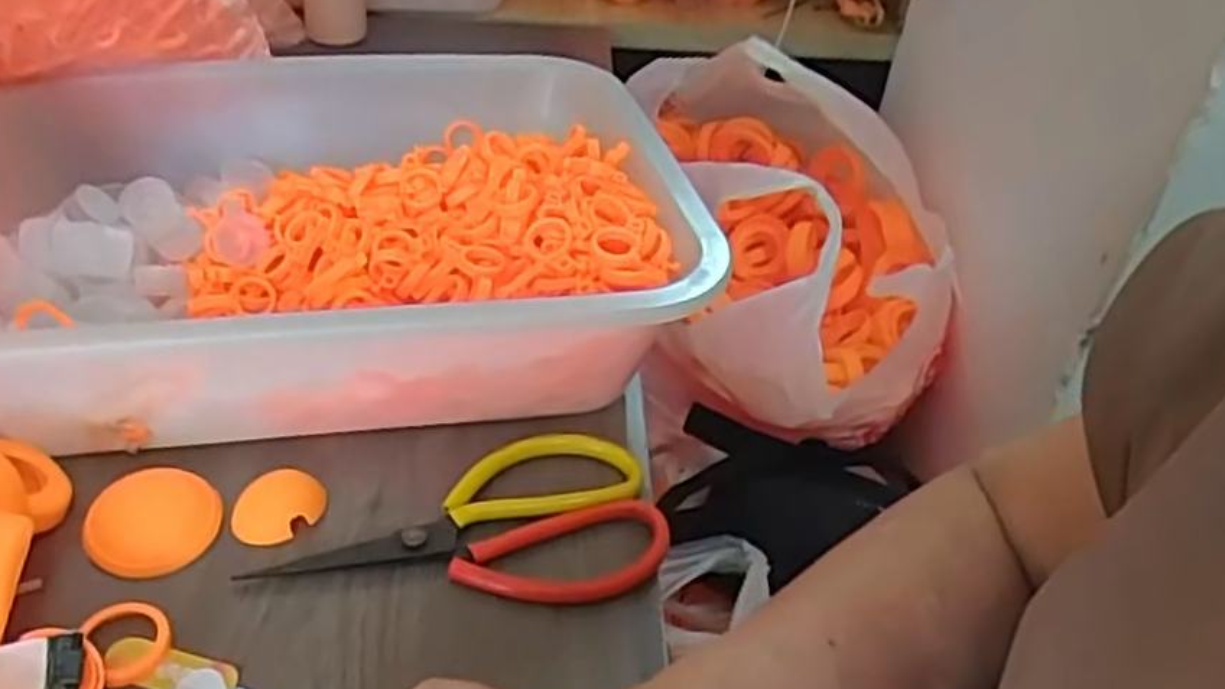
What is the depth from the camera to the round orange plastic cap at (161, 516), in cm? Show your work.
Opposite edges: (83, 521), (222, 521)
Actual size across the line of sight ≈ 5.9 cm
Size in pixels = 222 - 83 = 139 px
Focal length ≈ 950 px
Distance = focal length × actual size / size in pixels = 950 × 5.9 / 139 = 40.3 cm
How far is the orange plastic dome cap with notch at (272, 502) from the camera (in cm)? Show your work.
Opposite edges: (232, 507), (327, 507)
Actual size across the line of sight ≈ 4.1 cm
Size in pixels = 327 - 232 = 95 px
Distance = focal length × actual size / size in pixels = 950 × 4.1 / 95 = 41.0 cm
